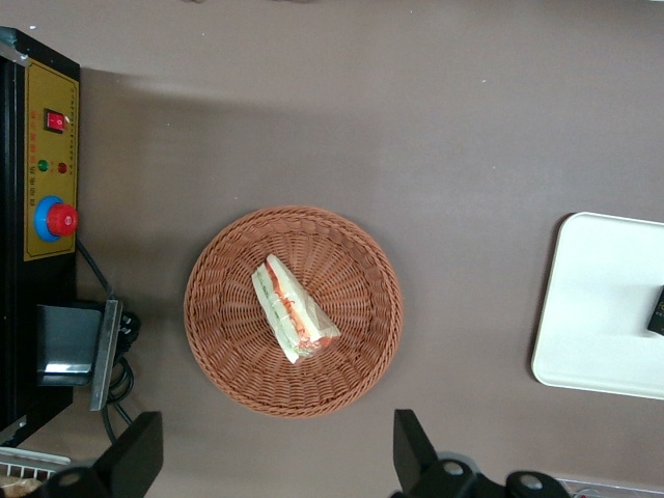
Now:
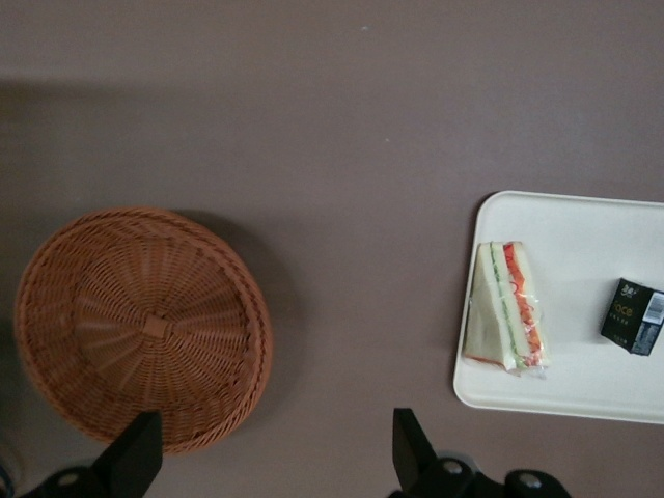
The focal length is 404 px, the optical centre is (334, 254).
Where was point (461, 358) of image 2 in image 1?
[539, 345]
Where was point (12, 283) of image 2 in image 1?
[168, 266]
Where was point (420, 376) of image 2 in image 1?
[505, 358]
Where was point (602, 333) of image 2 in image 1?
[648, 328]
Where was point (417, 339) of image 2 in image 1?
[504, 328]
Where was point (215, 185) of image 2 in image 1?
[353, 193]
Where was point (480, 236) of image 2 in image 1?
[561, 246]
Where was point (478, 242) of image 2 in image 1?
[559, 251]
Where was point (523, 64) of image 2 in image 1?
[599, 117]
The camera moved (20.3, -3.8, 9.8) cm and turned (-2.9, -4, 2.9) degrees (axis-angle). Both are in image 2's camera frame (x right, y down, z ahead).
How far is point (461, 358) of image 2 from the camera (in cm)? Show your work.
Same point in image 1: (539, 345)
Lens distortion: small
Without the rotation = (539, 345) rotated by (2.9, 4, -2.9) degrees = (578, 315)
Disparity in x = 578 - 461 = 117 px
Pixels from centre = 578 - 334 = 244 px
Depth = (focal length × move right - pixels from centre × move ahead) / disparity = (404 × 20.3 - 244 × 9.8) / 117 = (8201.2 - 2391.2) / 117 = 5810 / 117 = 49.7 cm
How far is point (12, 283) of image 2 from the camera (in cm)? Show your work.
Same point in image 1: (168, 266)
Lens distortion: small
Without the rotation = (168, 266) rotated by (2.9, 4, -2.9) degrees = (200, 253)
Disparity in x = 200 - 12 = 188 px
Pixels from centre = 200 - 334 = -134 px
Depth = (focal length × move right - pixels from centre × move ahead) / disparity = (404 × 20.3 - (-134) × 9.8) / 188 = (8201.2 - (-1313.2)) / 188 = 9514.4 / 188 = 50.6 cm
